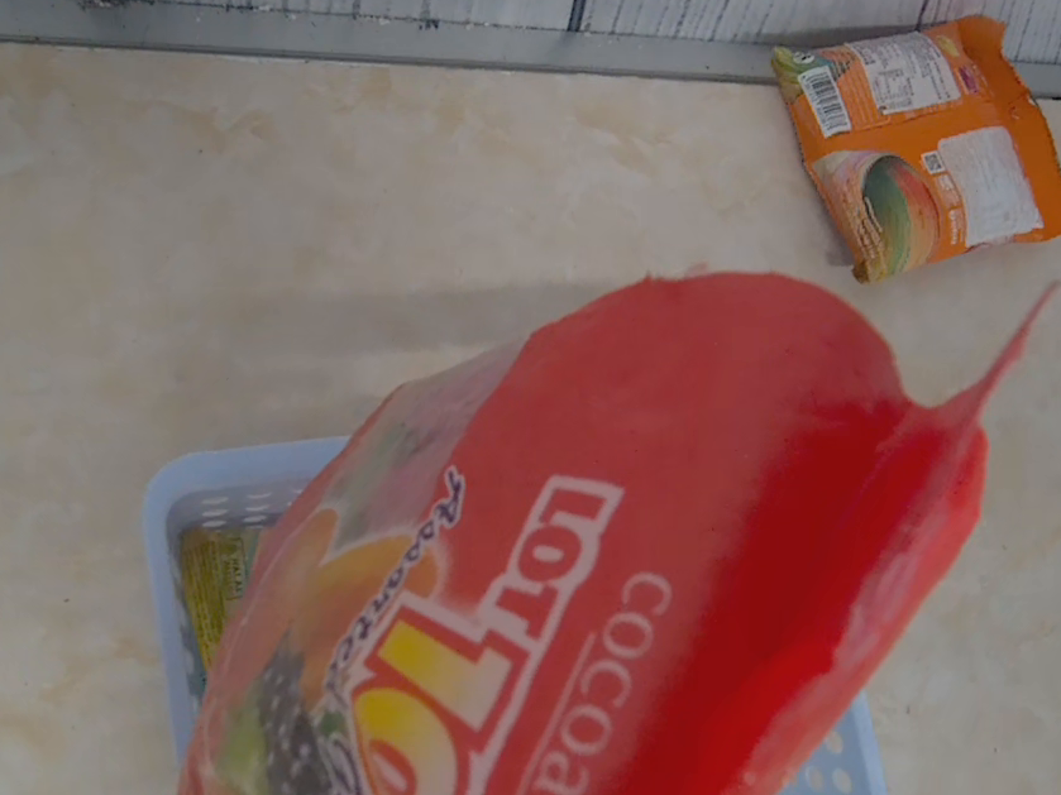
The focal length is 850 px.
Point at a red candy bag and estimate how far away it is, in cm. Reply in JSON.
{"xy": [621, 545], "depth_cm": 8.4}
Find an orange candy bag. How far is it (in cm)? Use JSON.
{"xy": [933, 166], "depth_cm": 46.8}
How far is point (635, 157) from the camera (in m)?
0.441
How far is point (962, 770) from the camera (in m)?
0.442
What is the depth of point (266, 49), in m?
0.392
